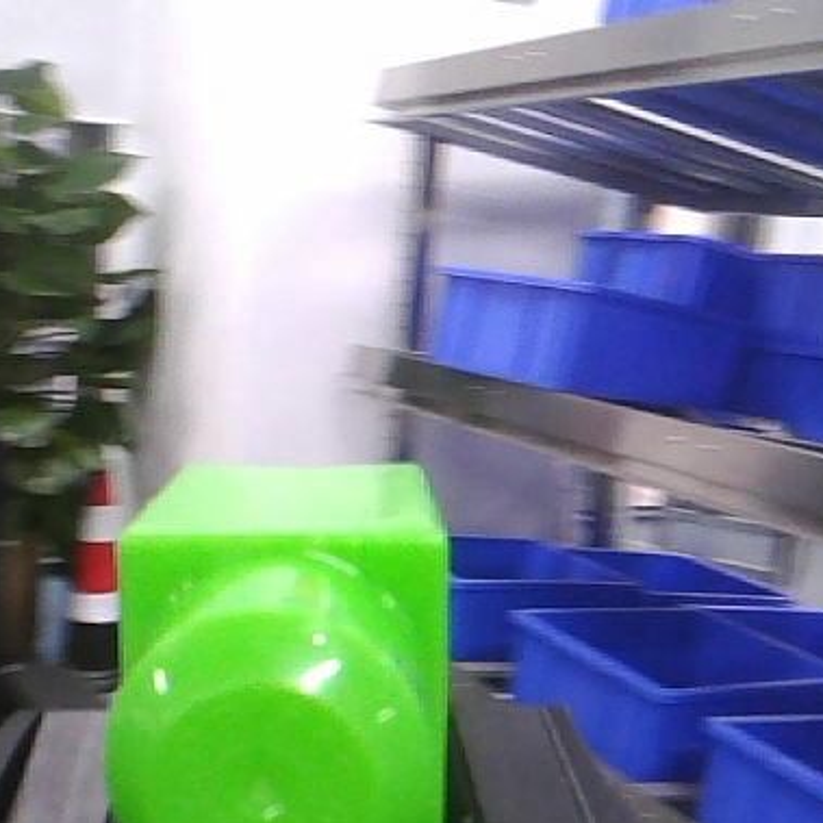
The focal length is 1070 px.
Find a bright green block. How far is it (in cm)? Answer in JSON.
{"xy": [287, 737], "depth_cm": 8.1}
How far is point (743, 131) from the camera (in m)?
1.752
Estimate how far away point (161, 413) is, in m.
2.772
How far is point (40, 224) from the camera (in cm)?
247.6
